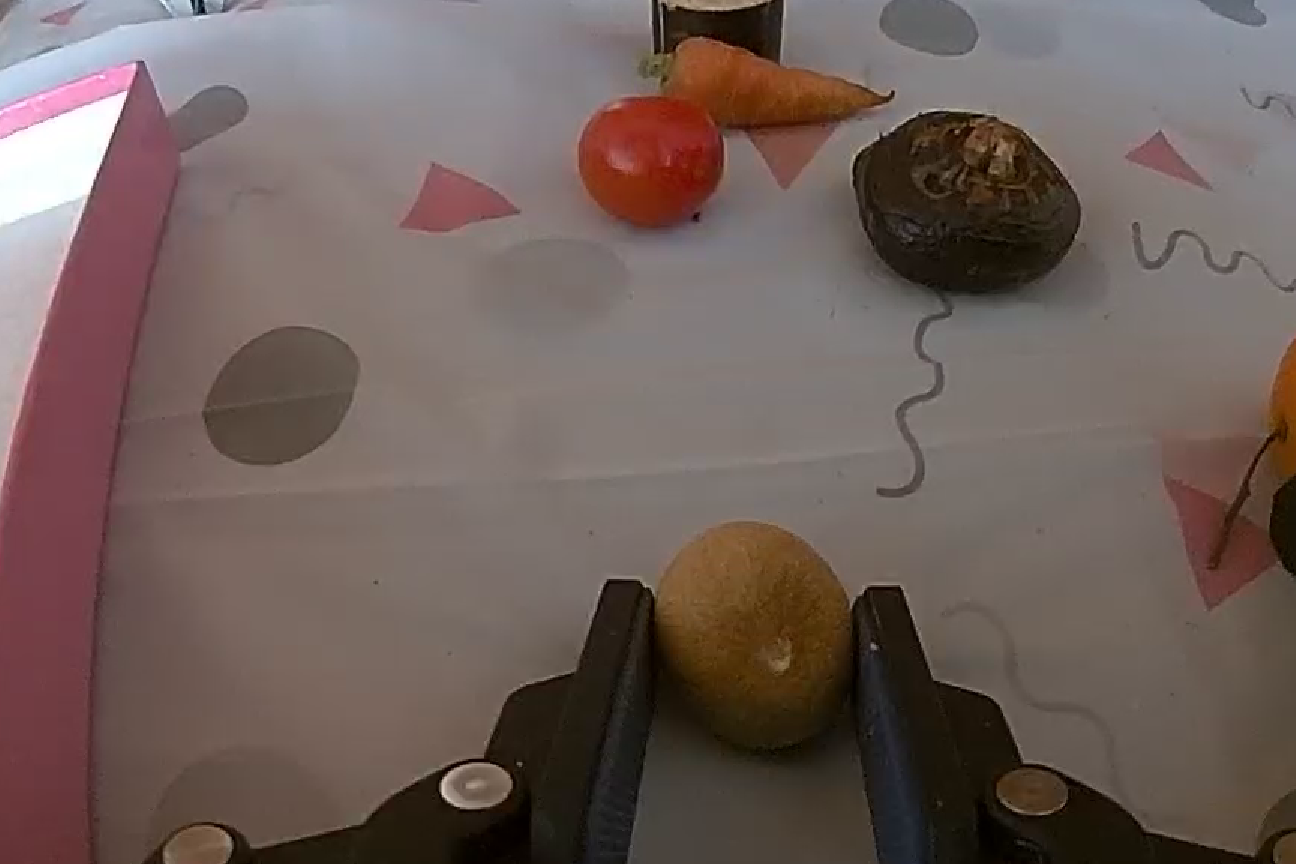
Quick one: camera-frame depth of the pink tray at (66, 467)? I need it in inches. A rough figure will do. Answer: 4 inches
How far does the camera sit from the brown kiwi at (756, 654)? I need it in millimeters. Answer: 107 millimeters
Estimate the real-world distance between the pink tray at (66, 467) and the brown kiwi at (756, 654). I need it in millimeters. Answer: 108 millimeters
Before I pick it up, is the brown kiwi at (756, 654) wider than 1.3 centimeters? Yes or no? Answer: yes
